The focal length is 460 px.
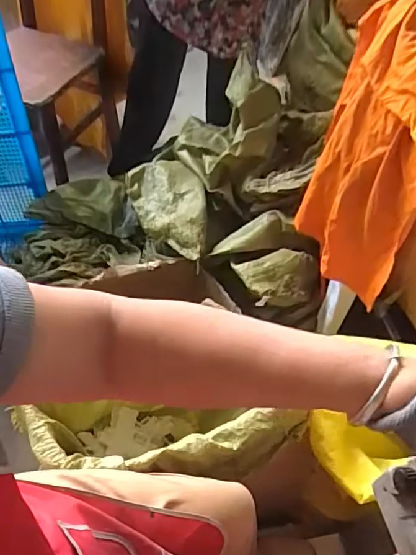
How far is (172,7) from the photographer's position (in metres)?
1.381

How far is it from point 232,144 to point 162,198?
0.714 ft

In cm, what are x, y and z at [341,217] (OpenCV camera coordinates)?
(24.8, -9.8, 98.0)

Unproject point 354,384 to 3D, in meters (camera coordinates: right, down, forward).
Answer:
(0.095, 0.073, 0.306)

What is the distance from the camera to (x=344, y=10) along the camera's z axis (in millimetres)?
1287

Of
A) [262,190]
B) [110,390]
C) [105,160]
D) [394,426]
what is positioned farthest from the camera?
[105,160]

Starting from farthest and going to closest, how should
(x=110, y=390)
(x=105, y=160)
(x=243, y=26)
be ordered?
(x=105, y=160)
(x=243, y=26)
(x=110, y=390)

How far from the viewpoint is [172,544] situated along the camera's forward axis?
534 millimetres

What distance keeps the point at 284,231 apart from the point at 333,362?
0.869 m

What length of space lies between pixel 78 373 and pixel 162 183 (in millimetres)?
1052

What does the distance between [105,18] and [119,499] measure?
1.452 m

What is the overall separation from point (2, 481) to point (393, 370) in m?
0.265

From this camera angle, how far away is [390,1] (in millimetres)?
872

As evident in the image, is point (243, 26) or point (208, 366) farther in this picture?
point (243, 26)

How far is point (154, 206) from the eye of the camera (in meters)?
1.324

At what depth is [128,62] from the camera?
1.635m

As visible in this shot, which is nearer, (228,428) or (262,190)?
(228,428)

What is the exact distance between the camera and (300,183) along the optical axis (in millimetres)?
1186

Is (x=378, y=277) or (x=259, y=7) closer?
(x=378, y=277)

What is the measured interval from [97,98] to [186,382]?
1647 millimetres

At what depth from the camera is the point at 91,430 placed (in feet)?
3.365

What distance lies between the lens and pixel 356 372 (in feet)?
1.009

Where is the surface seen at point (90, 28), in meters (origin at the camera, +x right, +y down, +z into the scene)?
(-0.375, -0.729, 1.589)
